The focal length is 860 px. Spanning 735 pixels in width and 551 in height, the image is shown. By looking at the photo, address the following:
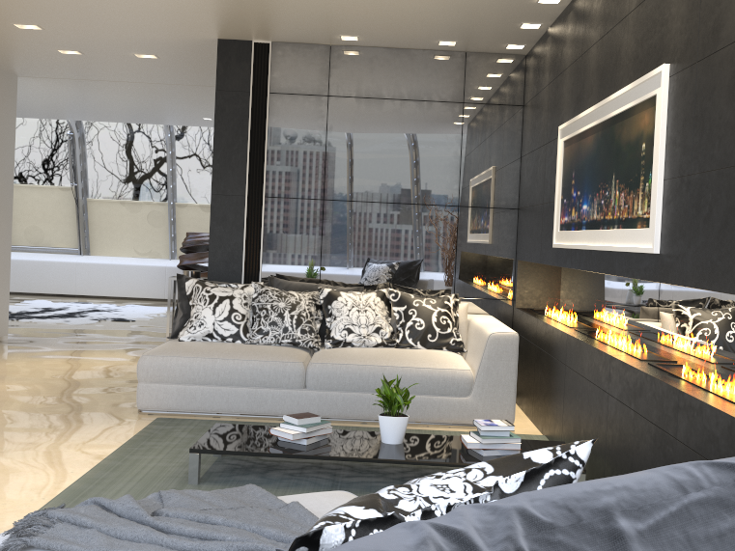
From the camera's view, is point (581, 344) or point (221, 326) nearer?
point (581, 344)

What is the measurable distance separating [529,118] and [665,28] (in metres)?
3.26

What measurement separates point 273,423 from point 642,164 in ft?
10.2

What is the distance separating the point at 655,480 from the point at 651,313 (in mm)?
3705

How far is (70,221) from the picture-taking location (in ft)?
49.9

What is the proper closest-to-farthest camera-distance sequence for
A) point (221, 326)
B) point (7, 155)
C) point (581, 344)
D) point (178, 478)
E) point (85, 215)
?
point (178, 478)
point (581, 344)
point (221, 326)
point (7, 155)
point (85, 215)

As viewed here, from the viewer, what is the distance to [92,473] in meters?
4.47

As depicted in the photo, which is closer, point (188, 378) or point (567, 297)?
point (188, 378)

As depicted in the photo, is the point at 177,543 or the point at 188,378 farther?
the point at 188,378

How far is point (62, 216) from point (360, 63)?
379 inches

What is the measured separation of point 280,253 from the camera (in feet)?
23.9

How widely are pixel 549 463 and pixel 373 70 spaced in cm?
606

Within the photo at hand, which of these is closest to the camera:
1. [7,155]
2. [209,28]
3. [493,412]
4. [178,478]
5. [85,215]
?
[178,478]

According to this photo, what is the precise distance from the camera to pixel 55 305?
43.8ft

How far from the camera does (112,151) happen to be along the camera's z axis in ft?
48.7

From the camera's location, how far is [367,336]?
648 centimetres

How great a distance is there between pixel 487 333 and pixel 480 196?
65.0 inches

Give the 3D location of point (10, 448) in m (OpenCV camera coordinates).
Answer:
(-2.03, 0.98, 4.94)

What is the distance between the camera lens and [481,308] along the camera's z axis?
728cm

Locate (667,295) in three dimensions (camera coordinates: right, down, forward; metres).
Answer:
(1.61, 0.11, 4.55)

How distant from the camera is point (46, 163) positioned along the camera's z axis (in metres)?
14.9

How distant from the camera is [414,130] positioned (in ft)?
23.7

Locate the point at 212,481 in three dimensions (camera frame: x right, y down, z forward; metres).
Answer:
(-0.79, 1.05, 4.42)
